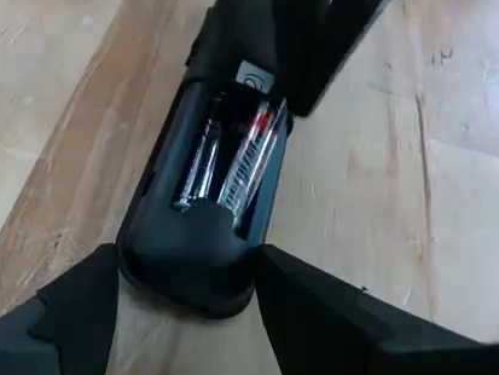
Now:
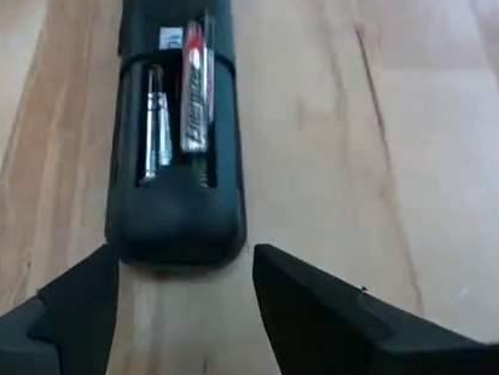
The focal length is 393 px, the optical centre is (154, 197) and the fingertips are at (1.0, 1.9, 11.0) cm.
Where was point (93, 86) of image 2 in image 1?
[152, 88]
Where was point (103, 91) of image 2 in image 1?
[162, 93]
